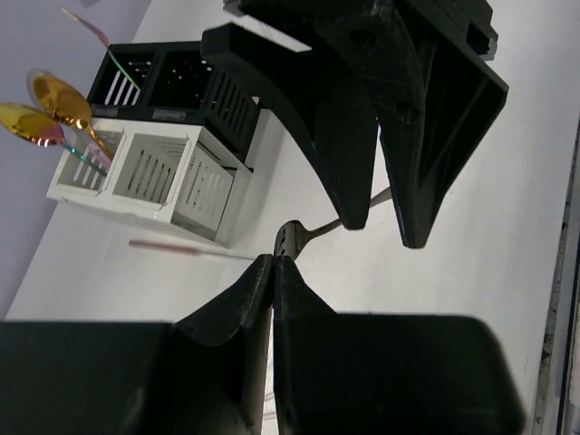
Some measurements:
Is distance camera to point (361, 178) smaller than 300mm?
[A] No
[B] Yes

[B]

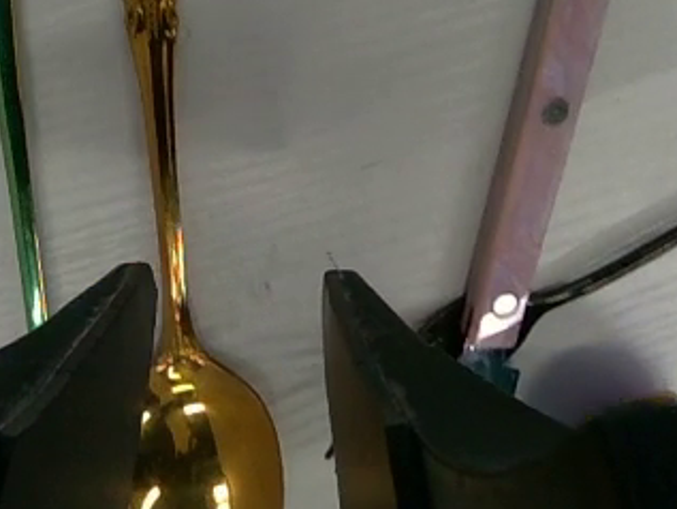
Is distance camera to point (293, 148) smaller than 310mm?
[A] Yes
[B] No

[A]

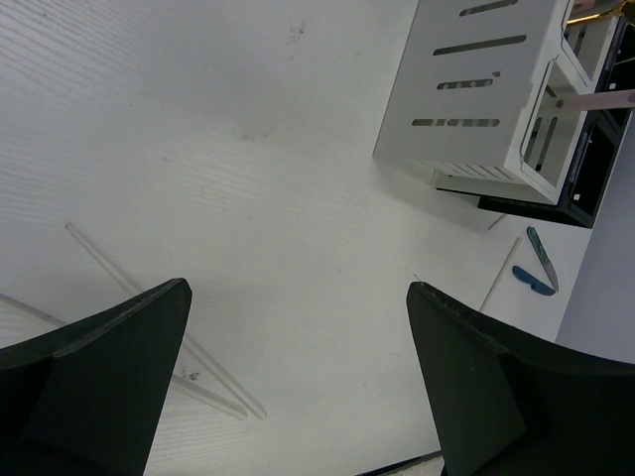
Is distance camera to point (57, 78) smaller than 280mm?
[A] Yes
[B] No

[A]

